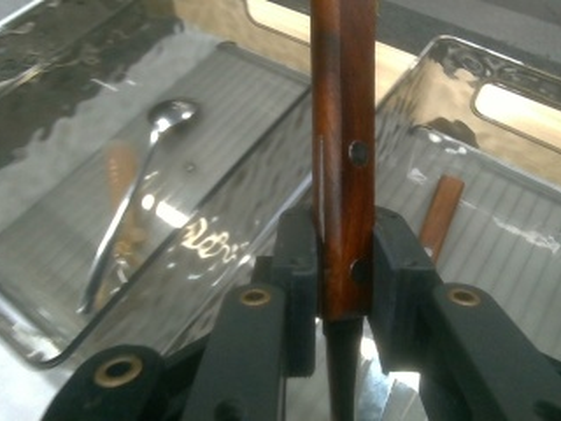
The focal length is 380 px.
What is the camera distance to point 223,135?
0.296 metres

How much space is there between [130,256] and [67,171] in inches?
3.60

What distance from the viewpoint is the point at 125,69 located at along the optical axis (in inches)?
11.33

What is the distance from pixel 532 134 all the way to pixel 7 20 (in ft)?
1.545

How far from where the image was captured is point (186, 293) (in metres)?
0.206

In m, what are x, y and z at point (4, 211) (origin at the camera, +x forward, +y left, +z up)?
(0.267, 0.185, -0.001)

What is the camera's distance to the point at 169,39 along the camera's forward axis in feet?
0.998

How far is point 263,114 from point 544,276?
0.738ft

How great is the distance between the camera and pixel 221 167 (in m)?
0.281

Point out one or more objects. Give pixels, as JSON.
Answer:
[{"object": "handle", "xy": [346, 132]}]

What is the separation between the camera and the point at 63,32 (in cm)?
28.9

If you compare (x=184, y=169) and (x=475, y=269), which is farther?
(x=184, y=169)

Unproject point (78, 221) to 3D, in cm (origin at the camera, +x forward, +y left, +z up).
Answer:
(26.8, 13.7, -0.8)

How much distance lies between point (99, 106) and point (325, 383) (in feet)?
0.796

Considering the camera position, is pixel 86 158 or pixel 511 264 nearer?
pixel 511 264

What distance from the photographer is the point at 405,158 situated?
0.895 feet

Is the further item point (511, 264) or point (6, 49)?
point (6, 49)

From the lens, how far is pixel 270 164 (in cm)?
21.3
